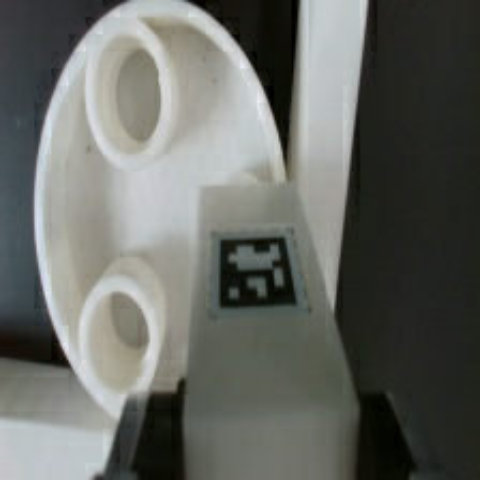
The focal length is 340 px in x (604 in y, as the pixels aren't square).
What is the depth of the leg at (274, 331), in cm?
7.5
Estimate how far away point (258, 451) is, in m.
0.064
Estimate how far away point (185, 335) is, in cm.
17.0
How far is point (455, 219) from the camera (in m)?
0.173
